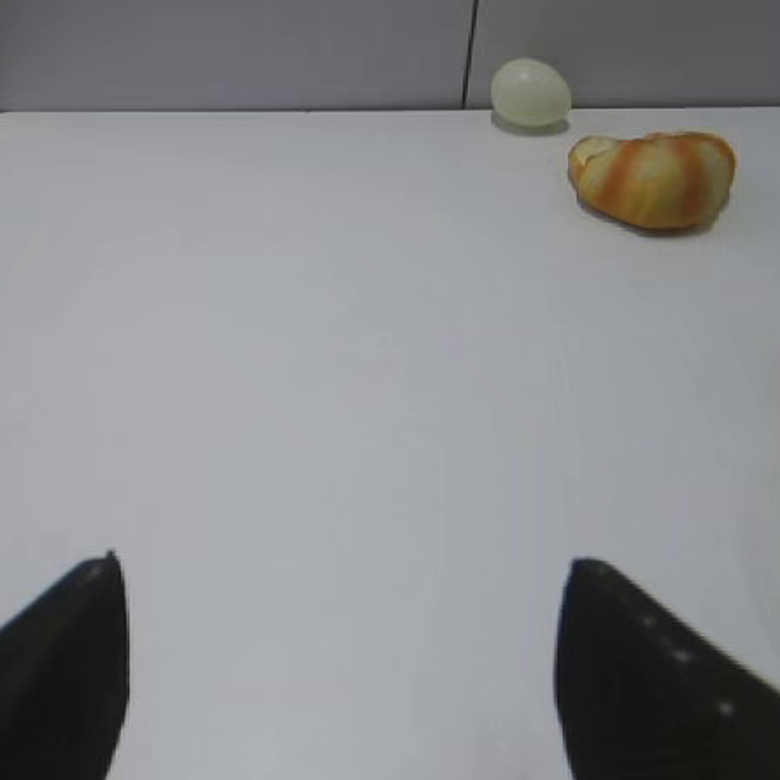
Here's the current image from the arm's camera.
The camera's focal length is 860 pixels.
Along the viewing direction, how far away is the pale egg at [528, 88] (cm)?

63.3 centimetres

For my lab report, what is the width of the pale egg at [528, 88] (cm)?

5.7 centimetres

